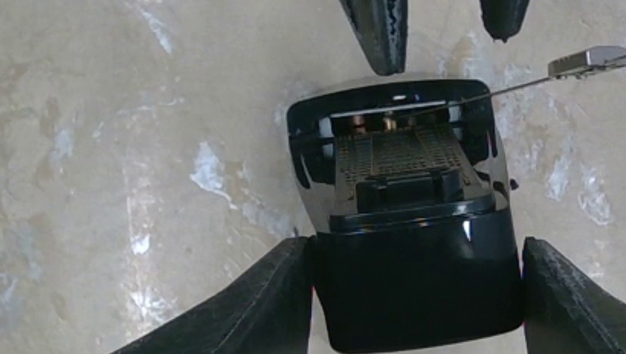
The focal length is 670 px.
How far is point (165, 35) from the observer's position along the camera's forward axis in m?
0.329

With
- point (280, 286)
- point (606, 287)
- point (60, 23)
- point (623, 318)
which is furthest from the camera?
point (60, 23)

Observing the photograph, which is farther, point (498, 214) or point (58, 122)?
point (58, 122)

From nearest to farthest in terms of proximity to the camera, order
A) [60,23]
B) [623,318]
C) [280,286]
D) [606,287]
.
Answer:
[623,318] → [280,286] → [606,287] → [60,23]

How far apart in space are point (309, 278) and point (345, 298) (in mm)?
11

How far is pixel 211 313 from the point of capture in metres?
0.103

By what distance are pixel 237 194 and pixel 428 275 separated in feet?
0.699

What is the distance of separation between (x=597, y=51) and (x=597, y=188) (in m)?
0.067

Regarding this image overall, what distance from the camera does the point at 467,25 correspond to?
313 millimetres

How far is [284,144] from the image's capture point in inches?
12.79

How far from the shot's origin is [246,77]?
1.068 ft

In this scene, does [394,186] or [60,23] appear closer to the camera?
[394,186]

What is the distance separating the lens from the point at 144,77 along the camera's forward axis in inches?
13.02

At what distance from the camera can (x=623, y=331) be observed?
0.283ft

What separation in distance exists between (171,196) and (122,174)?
0.025 metres

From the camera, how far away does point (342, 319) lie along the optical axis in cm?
12.7

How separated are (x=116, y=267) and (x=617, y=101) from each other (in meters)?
0.256

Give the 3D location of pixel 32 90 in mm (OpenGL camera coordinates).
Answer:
(-130, 41, -337)

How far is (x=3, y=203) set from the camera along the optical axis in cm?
34.1

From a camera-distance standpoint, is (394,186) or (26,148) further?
(26,148)

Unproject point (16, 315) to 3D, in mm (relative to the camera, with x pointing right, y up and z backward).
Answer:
(-139, -66, -342)

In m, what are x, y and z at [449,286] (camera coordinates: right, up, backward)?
(0.026, -0.021, -0.123)

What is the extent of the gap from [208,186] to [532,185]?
15.6cm
